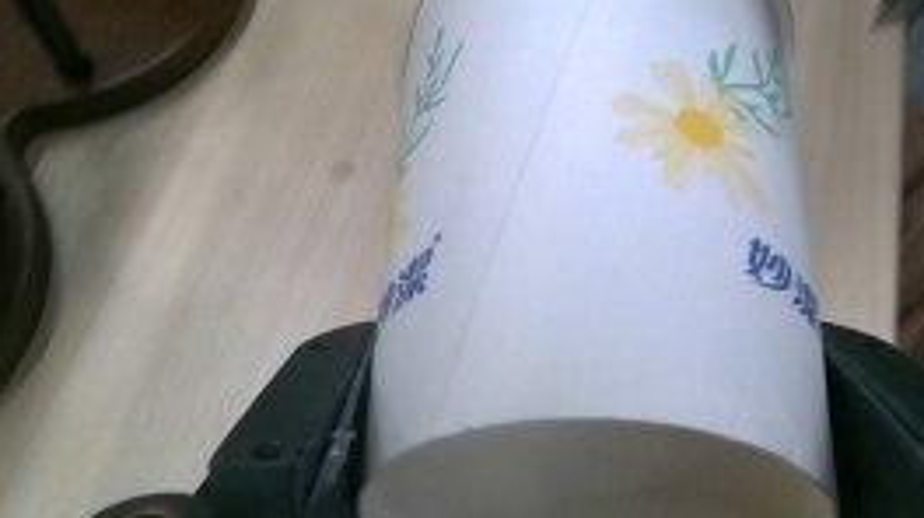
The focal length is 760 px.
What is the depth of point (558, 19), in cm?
8.4
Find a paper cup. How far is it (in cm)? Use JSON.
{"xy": [600, 477], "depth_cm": 6.8}
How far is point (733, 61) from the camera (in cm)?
8.4
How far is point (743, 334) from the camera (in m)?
0.067
